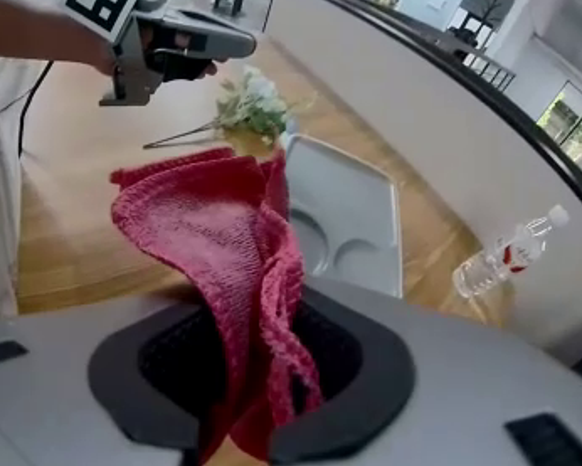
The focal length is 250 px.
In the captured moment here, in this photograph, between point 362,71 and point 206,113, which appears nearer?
point 206,113

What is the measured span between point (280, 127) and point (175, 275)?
329mm

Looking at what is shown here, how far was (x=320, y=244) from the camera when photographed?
31.9cm

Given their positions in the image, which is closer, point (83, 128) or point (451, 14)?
point (83, 128)

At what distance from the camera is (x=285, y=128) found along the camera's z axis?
18.44 inches

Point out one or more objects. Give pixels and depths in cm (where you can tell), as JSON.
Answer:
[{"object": "box", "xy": [345, 217], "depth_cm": 35.9}, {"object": "red cloth", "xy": [226, 248]}]

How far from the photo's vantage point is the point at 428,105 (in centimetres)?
54.4

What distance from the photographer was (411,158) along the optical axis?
0.651 meters

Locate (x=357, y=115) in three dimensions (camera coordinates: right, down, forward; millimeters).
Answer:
(210, -343, 705)

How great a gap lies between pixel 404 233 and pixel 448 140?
0.261 m

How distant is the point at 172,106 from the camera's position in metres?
0.457

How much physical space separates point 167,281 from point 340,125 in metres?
0.565

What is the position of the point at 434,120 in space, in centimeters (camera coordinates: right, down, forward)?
(36.4, -25.3, 55.0)

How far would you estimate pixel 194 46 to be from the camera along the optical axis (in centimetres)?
19.2

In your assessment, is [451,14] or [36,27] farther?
[451,14]

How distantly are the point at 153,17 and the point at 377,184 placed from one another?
0.397 metres

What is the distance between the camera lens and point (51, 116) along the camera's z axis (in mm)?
325

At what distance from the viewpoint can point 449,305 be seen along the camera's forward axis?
0.470 m
